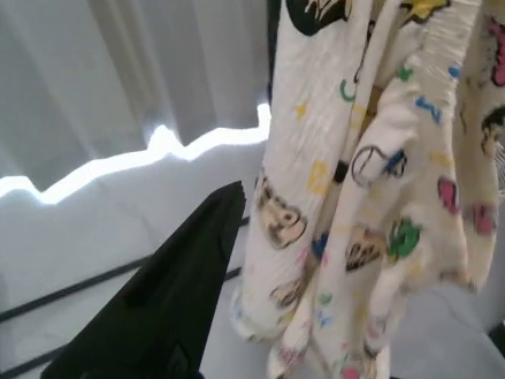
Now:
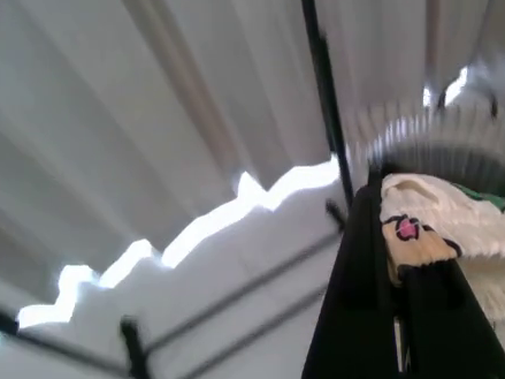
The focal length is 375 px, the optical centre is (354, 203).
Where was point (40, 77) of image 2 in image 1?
out of view
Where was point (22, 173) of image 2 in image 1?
out of view
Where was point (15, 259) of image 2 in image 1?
out of view
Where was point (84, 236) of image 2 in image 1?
out of view
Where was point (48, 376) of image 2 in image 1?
out of view
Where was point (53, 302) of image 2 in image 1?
out of view
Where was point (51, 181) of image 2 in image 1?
out of view
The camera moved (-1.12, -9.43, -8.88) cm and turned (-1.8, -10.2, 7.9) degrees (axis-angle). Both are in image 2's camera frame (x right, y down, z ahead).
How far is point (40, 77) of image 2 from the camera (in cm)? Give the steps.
In image 1: out of view, so can't triangulate
Depth ≈ 76.0 cm
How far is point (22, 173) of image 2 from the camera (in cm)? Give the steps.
In image 1: out of view, so can't triangulate
Depth ≈ 86.7 cm
